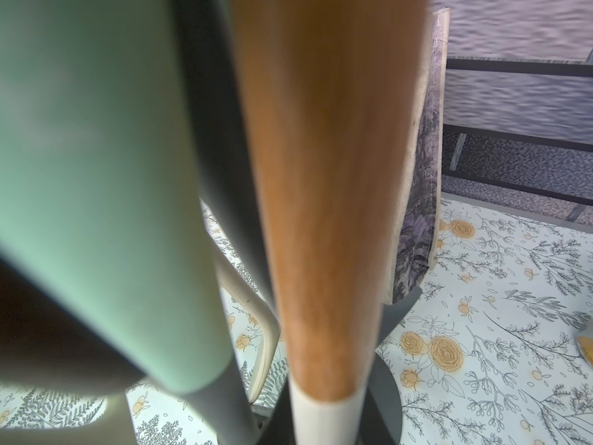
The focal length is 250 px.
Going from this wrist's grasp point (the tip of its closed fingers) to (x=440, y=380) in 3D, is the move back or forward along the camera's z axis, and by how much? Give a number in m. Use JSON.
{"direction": "forward", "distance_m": 0.185}

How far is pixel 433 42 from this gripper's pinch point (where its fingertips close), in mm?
286

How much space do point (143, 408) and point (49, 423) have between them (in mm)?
117

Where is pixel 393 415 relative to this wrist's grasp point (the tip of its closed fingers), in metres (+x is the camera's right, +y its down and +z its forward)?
(0.098, 0.148, 0.171)

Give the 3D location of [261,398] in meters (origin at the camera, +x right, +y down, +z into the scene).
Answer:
(-0.041, 0.200, 0.308)

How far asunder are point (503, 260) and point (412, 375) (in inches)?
8.90

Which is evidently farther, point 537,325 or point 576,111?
point 576,111

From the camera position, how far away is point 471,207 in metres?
0.430

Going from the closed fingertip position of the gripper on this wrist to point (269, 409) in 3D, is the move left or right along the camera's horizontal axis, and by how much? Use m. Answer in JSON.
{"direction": "left", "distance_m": 0.040}

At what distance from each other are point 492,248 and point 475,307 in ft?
0.362

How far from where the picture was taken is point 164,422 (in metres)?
0.313

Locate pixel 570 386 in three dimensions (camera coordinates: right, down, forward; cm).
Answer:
(30.9, 17.3, 24.9)

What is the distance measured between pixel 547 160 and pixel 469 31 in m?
0.230

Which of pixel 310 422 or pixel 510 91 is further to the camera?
pixel 510 91

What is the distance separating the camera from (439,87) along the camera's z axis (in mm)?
254

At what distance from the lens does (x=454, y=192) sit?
48.7cm

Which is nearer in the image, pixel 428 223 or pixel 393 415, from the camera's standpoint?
pixel 393 415

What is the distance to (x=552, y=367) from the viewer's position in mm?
263

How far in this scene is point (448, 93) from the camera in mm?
388

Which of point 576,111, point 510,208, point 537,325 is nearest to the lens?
point 537,325

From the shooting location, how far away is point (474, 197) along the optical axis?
0.468 m

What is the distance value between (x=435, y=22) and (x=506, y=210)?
1.164ft

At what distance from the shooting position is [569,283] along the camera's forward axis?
0.316 meters

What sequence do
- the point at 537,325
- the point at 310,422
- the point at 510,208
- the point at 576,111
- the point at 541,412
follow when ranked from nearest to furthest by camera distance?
1. the point at 310,422
2. the point at 541,412
3. the point at 537,325
4. the point at 576,111
5. the point at 510,208

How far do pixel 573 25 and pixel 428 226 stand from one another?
0.283 metres

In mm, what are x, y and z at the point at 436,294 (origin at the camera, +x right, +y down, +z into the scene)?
(205, 98, 344)

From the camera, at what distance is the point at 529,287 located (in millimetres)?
323
